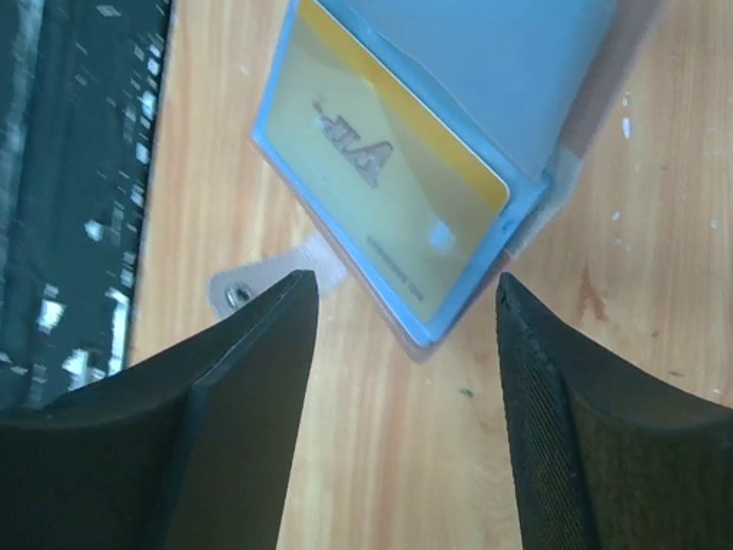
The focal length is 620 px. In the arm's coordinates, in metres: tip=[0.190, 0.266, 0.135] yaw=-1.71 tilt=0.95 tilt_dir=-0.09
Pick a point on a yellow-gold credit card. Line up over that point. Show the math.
Yellow-gold credit card: at (394, 169)
Spot straight below the gripper: (406, 284)
Offset right in the picture: about -0.002 m
Offset up in the picture: about 0.029 m
Picture right, in the arm's axes = (cos(yaw), sin(yaw)) = (cos(-1.71), sin(-1.71)) = (-0.139, -0.990)
Picture up, in the arm's axes = (-sin(yaw), cos(yaw)) = (0.990, -0.139)
Move = offset right * picture right + offset up * picture up = -0.002 * (-0.139, -0.990) + 0.029 * (0.990, -0.139) = (0.029, -0.002) m
New position = tip + move = (0.190, 0.266) + (0.029, -0.002) = (0.219, 0.264) m
Length of the move = sqrt(0.029^2 + (-0.002)^2) = 0.029 m
Lined up before the move (within 0.02 m)? 0.029 >= 0.02, so no
